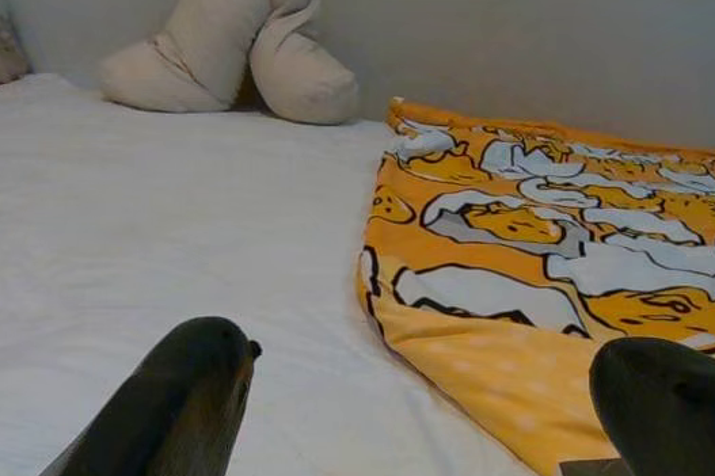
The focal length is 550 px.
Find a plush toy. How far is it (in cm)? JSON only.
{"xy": [187, 68], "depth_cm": 96.8}
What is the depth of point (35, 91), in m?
1.005
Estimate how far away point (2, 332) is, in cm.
33.8
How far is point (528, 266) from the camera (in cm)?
48.9
